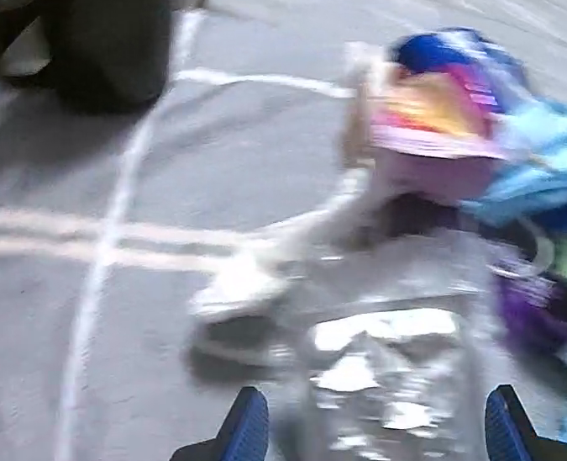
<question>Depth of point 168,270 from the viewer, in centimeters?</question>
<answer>It's roughly 22.5 cm from the lens.</answer>
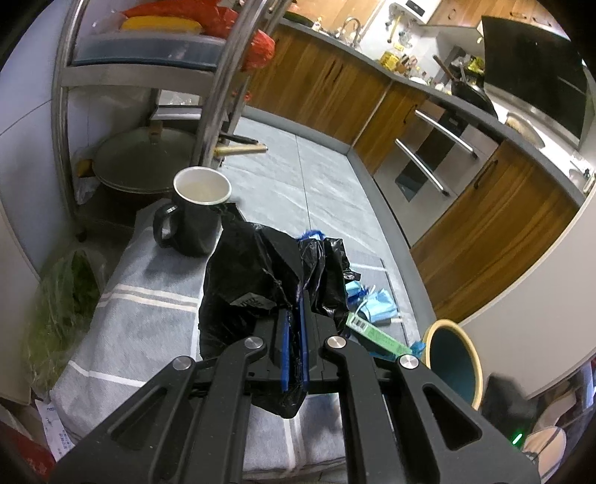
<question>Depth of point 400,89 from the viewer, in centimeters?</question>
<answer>It's roughly 114.5 cm from the lens.</answer>
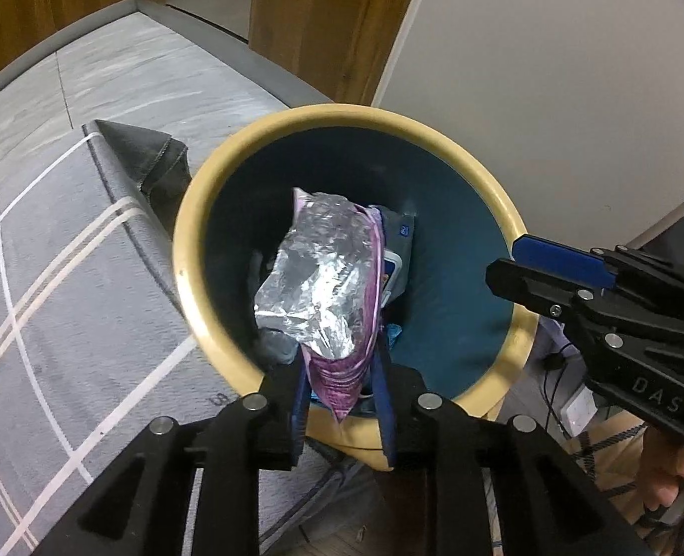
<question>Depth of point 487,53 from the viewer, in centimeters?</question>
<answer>It's roughly 18.6 cm from the lens.</answer>
